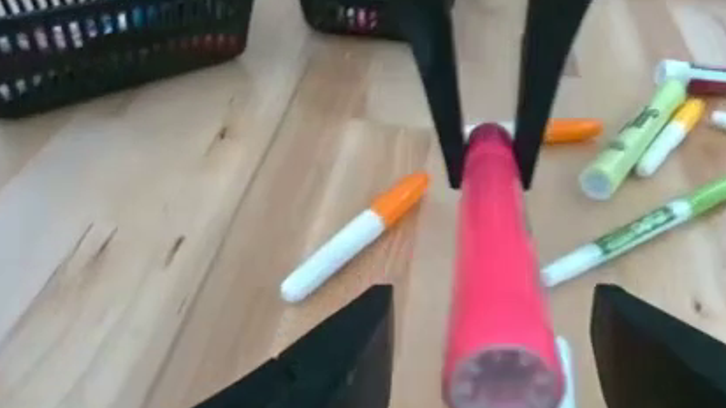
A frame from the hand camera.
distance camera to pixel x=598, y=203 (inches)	10.3
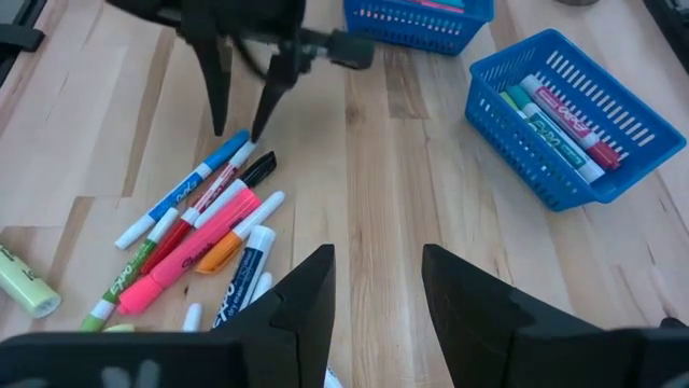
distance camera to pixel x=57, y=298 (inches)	9.3
